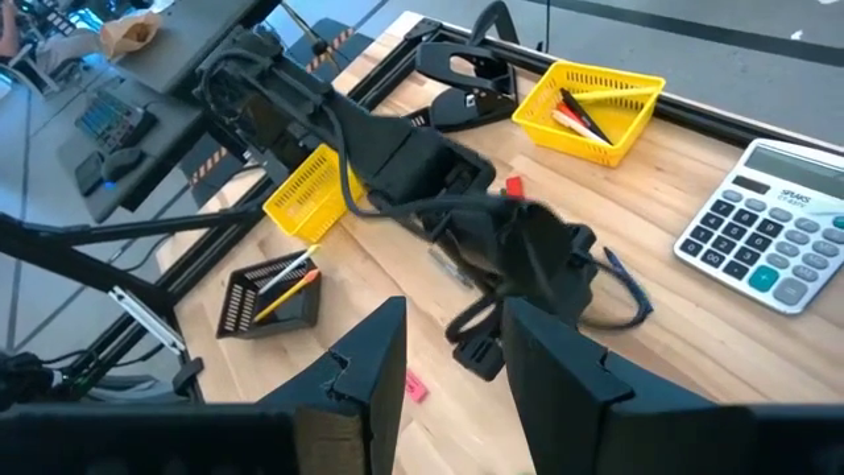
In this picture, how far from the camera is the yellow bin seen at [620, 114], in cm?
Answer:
56.4 centimeters
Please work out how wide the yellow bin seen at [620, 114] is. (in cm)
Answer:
15.6 centimeters
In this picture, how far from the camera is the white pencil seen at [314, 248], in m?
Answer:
0.654 meters
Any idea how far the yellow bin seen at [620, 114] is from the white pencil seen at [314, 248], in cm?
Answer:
47.0 centimeters
